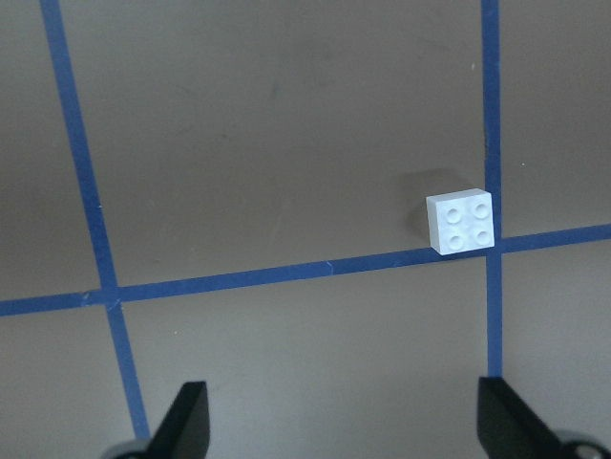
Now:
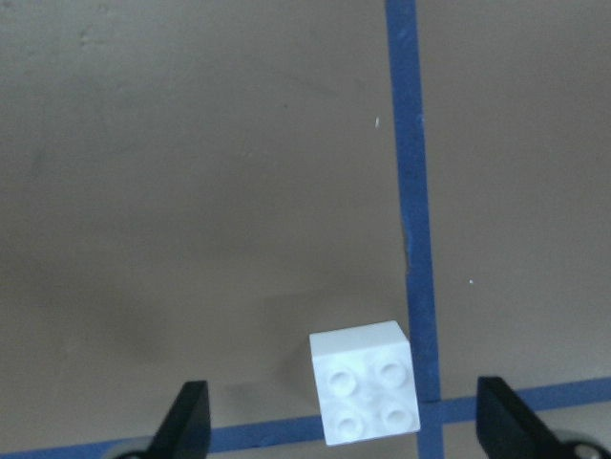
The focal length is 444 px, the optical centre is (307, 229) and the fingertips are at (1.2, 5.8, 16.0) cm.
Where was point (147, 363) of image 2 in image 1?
[326, 215]
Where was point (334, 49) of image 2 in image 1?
[449, 22]
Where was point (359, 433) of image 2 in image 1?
[460, 246]
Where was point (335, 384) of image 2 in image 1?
[449, 216]
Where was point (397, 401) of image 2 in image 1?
[482, 227]
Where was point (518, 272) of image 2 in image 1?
[552, 159]
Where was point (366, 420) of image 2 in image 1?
[464, 239]
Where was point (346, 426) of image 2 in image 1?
[454, 241]
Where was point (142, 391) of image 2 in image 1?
[323, 232]
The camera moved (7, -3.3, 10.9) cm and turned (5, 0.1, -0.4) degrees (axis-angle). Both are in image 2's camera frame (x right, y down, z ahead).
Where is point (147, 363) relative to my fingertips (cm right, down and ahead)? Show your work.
Same point in image 1: (326, 215)
Lens distortion: small
Without the rotation = (326, 215) rotated by (-5, -0.1, 0.4) degrees = (325, 254)
Disparity in x = 325 - 147 = 178 px
Pixels from centre = 325 - 307 = 18 px
Depth = (focal length * move right - pixels from centre * move ahead) / disparity = (444 * 7 - 18 * 10.9) / 178 = (3108 - 196.2) / 178 = 2911.8 / 178 = 16.4 cm
Right of the camera = (x - centre x) * depth / focal length = (147 - 307) * 16.4 / 444 = -5.9 cm
Down from the camera = (y - centre y) * depth / focal length = (363 - 229) * 16.4 / 444 = 4.9 cm
Offset = (right, down, depth) - fingertips = (-5.9, 4.9, 16.4) - (1.2, 5.8, 16.0) = (-7.1, -0.9, 0.4) cm
Between the fingers? no
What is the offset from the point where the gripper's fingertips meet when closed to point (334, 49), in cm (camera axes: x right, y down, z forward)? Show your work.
Same point in image 1: (449, 22)
Lens distortion: small
Without the rotation = (449, 22) rotated by (-5, -0.1, 0.4) degrees = (444, 68)
Disparity in x = 444 - 334 = 110 px
Pixels from centre = 444 - 307 = 137 px
Depth = (focal length * move right - pixels from centre * move ahead) / disparity = (444 * 7 - 137 * 10.9) / 110 = (3108 - 1493.3) / 110 = 1614.7 / 110 = 14.7 cm
Right of the camera = (x - centre x) * depth / focal length = (334 - 307) * 14.7 / 444 = 0.9 cm
Down from the camera = (y - centre y) * depth / focal length = (49 - 229) * 14.7 / 444 = -6.0 cm
Offset = (right, down, depth) - fingertips = (0.9, -6.0, 14.7) - (1.2, 5.8, 16.0) = (-0.3, -11.8, -1.3) cm
Between the fingers? no
